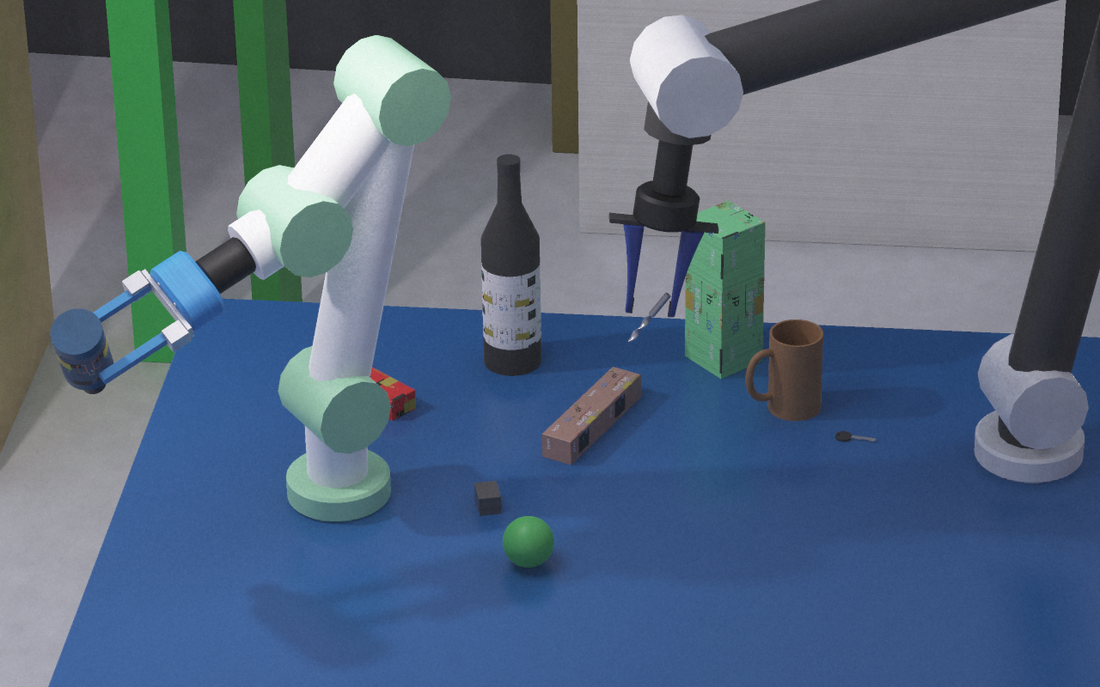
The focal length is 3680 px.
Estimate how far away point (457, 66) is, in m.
7.308
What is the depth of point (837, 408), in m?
4.737
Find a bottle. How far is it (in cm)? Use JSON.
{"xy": [81, 349], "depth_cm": 420.2}
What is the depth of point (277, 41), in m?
6.107
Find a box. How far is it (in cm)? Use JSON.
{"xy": [591, 416], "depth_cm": 466.2}
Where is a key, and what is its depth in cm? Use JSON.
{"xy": [848, 437], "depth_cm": 467.0}
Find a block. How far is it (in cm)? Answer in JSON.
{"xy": [487, 498], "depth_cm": 452.2}
